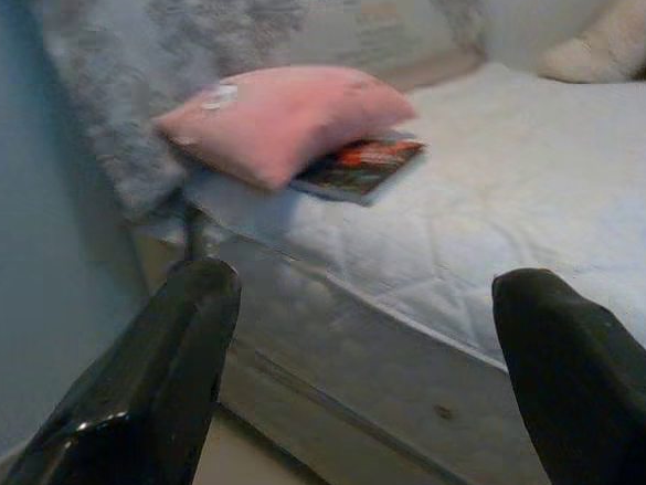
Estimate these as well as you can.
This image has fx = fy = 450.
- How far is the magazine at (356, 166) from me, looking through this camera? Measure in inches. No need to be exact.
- Roughly 28 in.
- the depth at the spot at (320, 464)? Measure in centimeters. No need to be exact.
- Roughly 83 cm.
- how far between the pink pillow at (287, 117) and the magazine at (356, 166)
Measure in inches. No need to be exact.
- Roughly 5 in.
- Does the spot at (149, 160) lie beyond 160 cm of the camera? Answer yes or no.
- No.
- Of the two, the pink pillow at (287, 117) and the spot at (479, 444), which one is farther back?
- The pink pillow at (287, 117).
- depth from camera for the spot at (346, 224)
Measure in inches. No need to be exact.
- Roughly 24 in.
